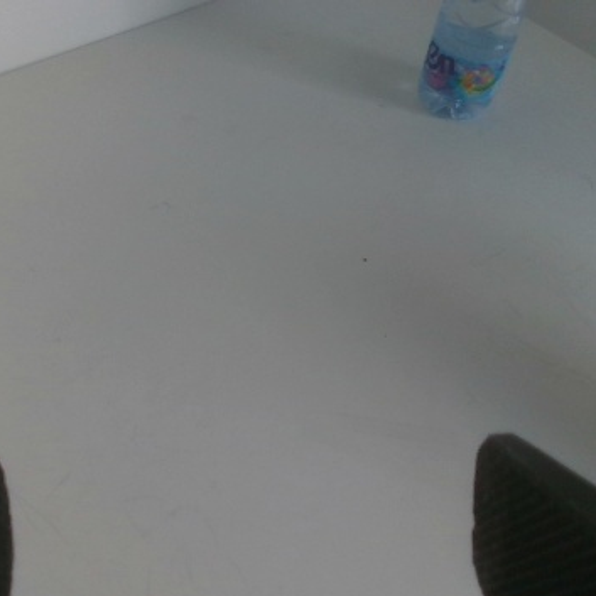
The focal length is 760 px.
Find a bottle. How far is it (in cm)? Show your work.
Position in the image: (473, 39)
Edges: (432, 43), (506, 66)
Size in pixels = sqrt((506 - 432)**2 + (66 - 43)**2) = 77 px
Real size ~ 6.2 cm
Distance = focal length * real size / size in pixels = 760 * 6.2 / 77 = 61.2 cm
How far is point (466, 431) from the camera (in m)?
0.47
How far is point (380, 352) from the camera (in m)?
0.51
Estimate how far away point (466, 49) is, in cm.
60.9
